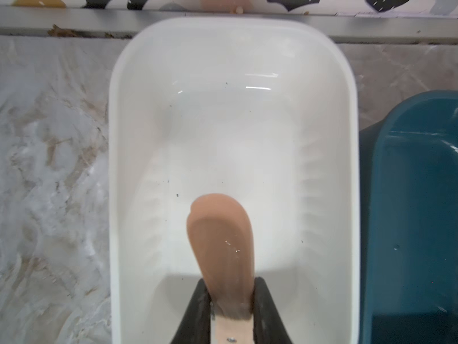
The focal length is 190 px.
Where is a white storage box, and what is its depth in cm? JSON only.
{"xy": [234, 103], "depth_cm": 18.4}
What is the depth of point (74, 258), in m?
0.183
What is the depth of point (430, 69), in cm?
20.3
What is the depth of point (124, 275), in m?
0.131
